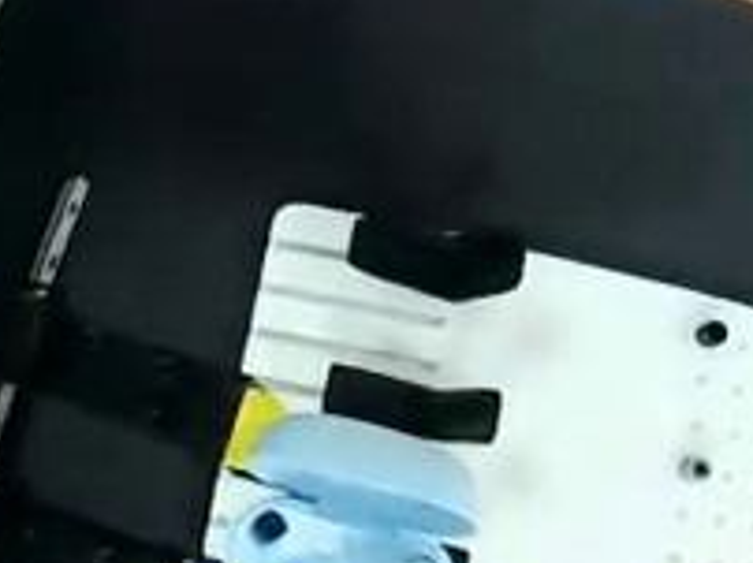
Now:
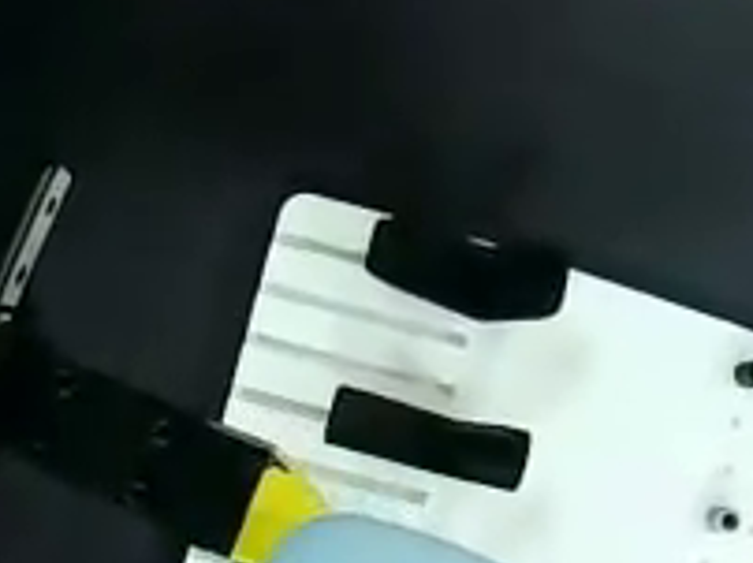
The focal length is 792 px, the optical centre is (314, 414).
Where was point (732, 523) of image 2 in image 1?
[704, 472]
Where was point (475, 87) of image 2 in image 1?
[439, 99]
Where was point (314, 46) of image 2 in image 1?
[295, 75]
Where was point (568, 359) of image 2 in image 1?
[539, 333]
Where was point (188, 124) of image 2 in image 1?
[188, 151]
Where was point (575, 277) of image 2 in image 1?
[533, 256]
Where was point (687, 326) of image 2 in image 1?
[645, 294]
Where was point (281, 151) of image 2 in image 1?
[269, 167]
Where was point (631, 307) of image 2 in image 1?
[589, 281]
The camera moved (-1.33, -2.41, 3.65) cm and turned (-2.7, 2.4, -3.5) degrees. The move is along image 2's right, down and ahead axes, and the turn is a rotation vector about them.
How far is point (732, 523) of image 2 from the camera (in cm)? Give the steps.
Match in image 1: (704, 472)
Lens distortion: too large to triangulate
Estimated depth ≈ 27.8 cm
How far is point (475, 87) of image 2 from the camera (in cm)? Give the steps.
Match in image 1: (439, 99)
Lens distortion: too large to triangulate
Estimated depth ≈ 30.4 cm
